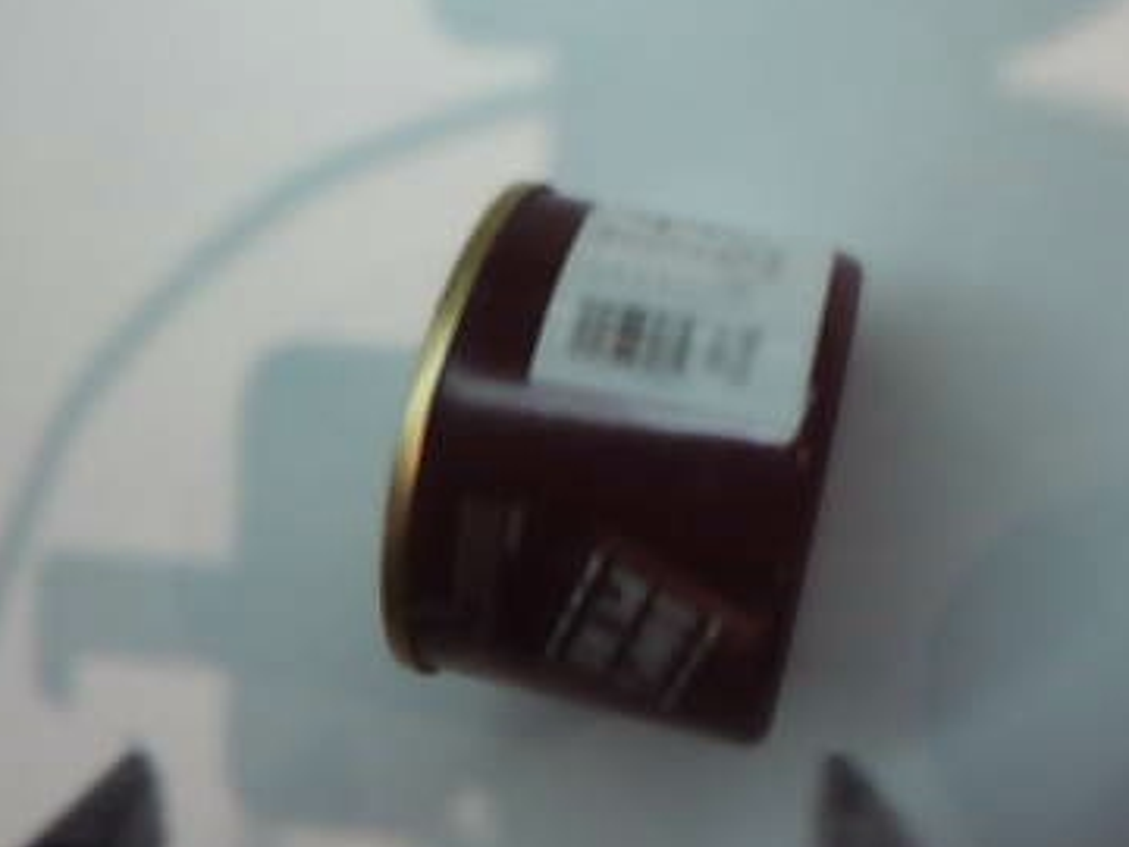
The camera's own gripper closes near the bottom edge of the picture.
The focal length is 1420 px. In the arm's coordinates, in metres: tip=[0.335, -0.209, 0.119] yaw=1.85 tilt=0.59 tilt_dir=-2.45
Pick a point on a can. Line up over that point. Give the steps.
Can: pixel (619, 415)
Going straight down, the gripper lands at: (621, 668)
Gap right in the image ≈ 0.002 m
Gap up in the image ≈ 0.023 m
Image right, in the arm's axes = (cos(yaw), sin(yaw)) = (cos(1.85), sin(1.85)) = (-0.276, 0.961)
Image up, in the arm's axes = (-sin(yaw), cos(yaw)) = (-0.961, -0.276)
Move = gap right × image right + gap up × image up = 0.002 × (-0.276, 0.961) + 0.023 × (-0.961, -0.276) = (-0.023, -0.004) m
New position = tip + move = (0.335, -0.209) + (-0.023, -0.004) = (0.312, -0.213) m
Length of the move = √((-0.023)² + (-0.004)²) = 0.023 m
Already lined up (within 0.02 m)? 0.023 ≥ 0.02, so no
